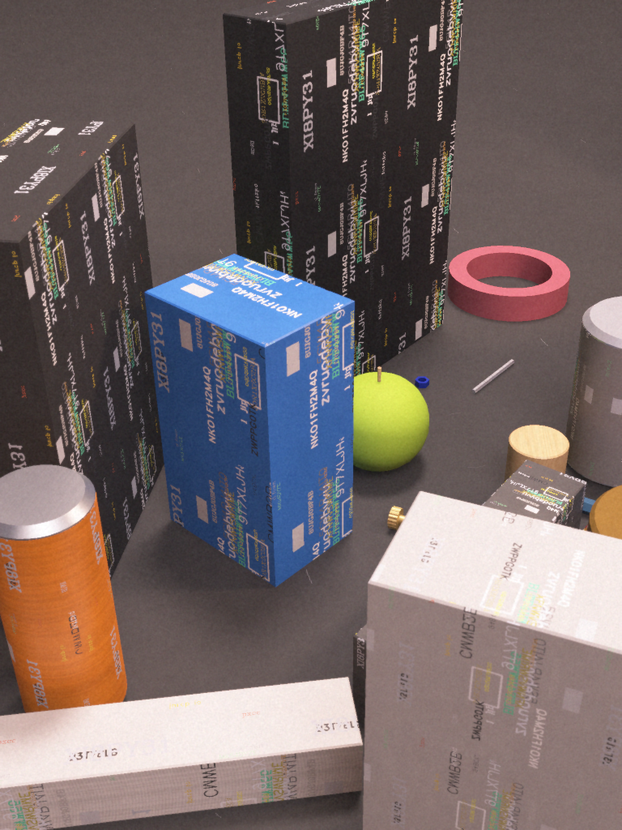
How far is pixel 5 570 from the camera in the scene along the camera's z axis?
1.462 ft

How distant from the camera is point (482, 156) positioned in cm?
123.5

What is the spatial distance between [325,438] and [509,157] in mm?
768

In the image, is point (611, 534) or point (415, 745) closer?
point (415, 745)

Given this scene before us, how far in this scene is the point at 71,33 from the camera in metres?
1.84

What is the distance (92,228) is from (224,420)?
12.4 cm

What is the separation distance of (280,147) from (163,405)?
180mm

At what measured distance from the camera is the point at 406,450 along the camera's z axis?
66.0cm

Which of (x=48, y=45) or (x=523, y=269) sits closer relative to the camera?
(x=523, y=269)

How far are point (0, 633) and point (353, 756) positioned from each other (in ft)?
0.73

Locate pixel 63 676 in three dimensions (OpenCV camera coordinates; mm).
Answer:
(-118, 125, 479)

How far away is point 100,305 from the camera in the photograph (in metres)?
0.55

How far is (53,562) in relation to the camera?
0.44m

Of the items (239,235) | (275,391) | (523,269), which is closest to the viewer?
(275,391)

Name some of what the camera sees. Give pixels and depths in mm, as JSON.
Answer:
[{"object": "box", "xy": [255, 412], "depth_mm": 534}]

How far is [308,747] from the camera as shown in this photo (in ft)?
1.50

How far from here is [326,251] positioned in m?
0.70

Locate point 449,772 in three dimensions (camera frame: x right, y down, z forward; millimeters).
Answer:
(49, 127, 357)
